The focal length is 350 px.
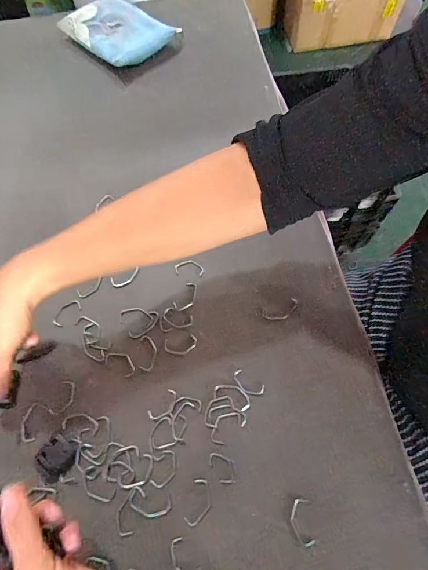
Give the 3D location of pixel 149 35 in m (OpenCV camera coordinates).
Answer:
(-0.099, -0.381, 0.533)

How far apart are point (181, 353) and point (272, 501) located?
15.9cm

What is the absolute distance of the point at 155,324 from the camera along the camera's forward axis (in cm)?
38.1

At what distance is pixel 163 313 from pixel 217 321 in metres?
0.06

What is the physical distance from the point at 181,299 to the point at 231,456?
0.545 feet

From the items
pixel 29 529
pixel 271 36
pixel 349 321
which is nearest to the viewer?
pixel 29 529

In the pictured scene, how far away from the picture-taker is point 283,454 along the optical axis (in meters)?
0.33

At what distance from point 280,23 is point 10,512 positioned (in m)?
1.64

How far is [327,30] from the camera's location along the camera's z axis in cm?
136.6

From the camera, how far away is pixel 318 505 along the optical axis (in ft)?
1.02

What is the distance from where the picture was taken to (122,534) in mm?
305

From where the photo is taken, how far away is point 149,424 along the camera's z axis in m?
0.34

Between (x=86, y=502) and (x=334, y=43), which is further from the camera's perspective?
(x=334, y=43)

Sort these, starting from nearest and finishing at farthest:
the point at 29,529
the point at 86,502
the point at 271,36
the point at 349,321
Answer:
the point at 29,529 → the point at 86,502 → the point at 349,321 → the point at 271,36

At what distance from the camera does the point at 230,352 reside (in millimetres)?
367

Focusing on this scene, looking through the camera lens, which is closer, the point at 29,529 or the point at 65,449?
the point at 29,529

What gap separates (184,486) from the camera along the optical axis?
319 mm

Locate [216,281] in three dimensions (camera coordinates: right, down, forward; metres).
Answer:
(0.003, -0.004, 0.400)

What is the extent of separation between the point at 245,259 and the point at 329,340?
0.13 metres

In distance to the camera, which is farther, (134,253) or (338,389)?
(338,389)

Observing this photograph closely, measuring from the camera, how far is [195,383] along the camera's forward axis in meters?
0.35

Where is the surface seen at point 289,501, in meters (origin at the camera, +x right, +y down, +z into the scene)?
(0.067, 0.193, 0.311)

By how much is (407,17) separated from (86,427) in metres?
1.85
